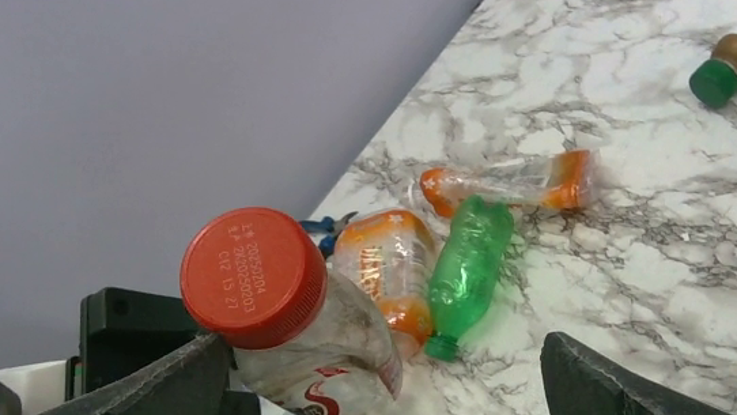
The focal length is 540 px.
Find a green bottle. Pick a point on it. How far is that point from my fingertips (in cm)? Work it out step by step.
Where the fingertips would meet: at (385, 347), depth ≈ 14.9 cm
Green bottle: at (464, 279), depth ≈ 49.8 cm
Ahead = object depth − fingertip depth = 49.8 − 14.9 = 34.9 cm
Right of the fingertips ≈ 5.9 cm
Down from the fingertips ≈ -1.7 cm
Total distance = √(ahead² + right² + down²) = √(34.9² + 5.9² + (-1.7)²) = 35.4 cm
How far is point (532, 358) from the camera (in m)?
0.474
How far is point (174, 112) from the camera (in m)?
0.634
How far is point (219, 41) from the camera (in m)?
0.637
